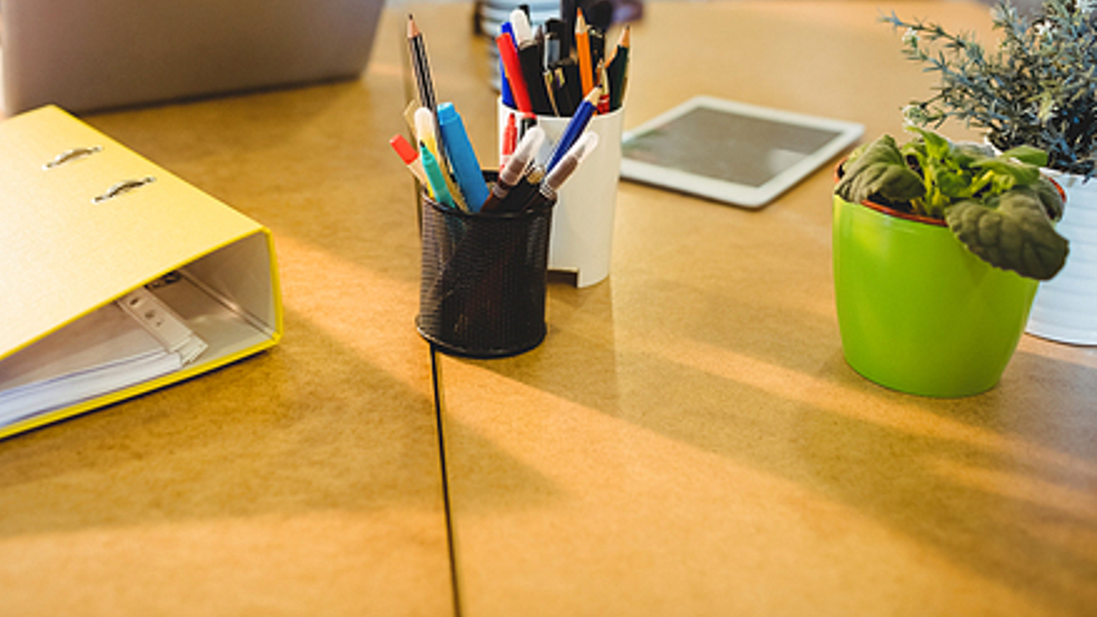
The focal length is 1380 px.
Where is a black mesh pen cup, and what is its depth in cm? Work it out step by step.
Location: (483, 281)
Endpoints: (483, 213), (483, 355)
Span in the image = 355 − 213 = 142 px
Actual span ≈ 8.6 cm
Depth = focal length × actual span ÷ span in the image = 1380 × 8.6 ÷ 142 = 83.6 cm
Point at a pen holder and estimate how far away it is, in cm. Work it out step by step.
Location: (583, 198)
Endpoints: (565, 118), (588, 286)
Span in the image = √((588 − 565)² + (286 − 118)²) = 170 px
Actual span ≈ 11.4 cm
Depth = focal length × actual span ÷ span in the image = 1380 × 11.4 ÷ 170 = 92.5 cm
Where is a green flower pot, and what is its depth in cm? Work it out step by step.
Location: (923, 303)
Endpoints: (833, 231), (1003, 370)
Span in the image = √((1003 − 833)² + (370 − 231)²) = 220 px
Actual span ≈ 12.7 cm
Depth = focal length × actual span ÷ span in the image = 1380 × 12.7 ÷ 220 = 79.7 cm
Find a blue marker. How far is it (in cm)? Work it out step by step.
Location: (461, 156)
Endpoints: (443, 103), (478, 208)
Span in the image = √((478 − 443)² + (208 − 103)²) = 111 px
Actual span ≈ 6.6 cm
Depth = focal length × actual span ÷ span in the image = 1380 × 6.6 ÷ 111 = 82.1 cm
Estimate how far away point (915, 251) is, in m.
0.78
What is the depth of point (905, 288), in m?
0.79
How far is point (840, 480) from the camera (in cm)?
74.4
